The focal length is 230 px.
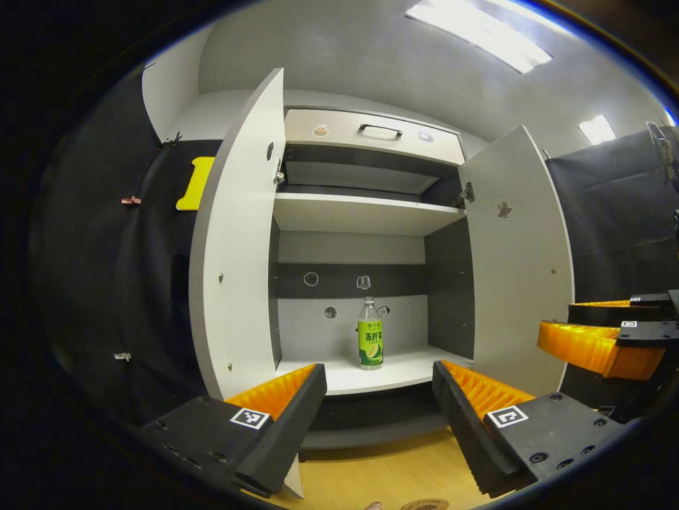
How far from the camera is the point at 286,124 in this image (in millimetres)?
494

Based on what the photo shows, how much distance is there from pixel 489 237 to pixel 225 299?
0.514 meters

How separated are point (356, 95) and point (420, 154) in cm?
154.3

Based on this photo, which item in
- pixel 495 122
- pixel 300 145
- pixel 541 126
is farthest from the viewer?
pixel 495 122

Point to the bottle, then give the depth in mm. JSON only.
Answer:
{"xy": [369, 334], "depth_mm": 519}

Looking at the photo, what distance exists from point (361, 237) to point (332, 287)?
0.208 metres

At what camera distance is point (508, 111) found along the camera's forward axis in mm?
1217

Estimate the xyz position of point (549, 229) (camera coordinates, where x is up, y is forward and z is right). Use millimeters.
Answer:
(53, 263, 358)

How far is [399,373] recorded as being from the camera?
0.479 metres

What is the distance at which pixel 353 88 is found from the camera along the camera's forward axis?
1.366 meters

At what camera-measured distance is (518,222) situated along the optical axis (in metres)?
0.340

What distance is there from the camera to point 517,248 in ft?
1.136

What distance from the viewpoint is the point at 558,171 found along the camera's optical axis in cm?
73.5

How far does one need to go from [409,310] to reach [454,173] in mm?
529

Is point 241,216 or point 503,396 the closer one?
point 503,396

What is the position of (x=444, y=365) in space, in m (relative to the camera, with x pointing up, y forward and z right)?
(-0.089, 0.128, 0.070)

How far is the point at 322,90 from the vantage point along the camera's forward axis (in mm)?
1417

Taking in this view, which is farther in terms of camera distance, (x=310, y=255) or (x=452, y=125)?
(x=452, y=125)
